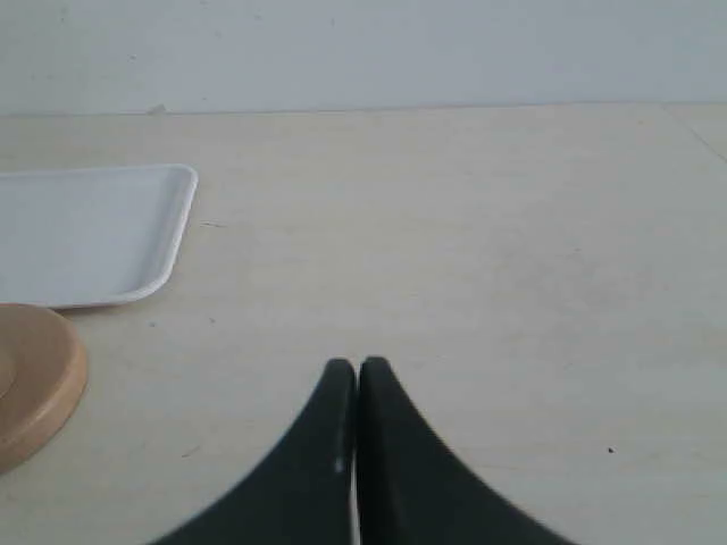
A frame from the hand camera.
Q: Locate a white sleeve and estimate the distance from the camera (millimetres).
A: I don't see a white sleeve.
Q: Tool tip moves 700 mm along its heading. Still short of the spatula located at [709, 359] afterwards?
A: There isn't a spatula in this view.
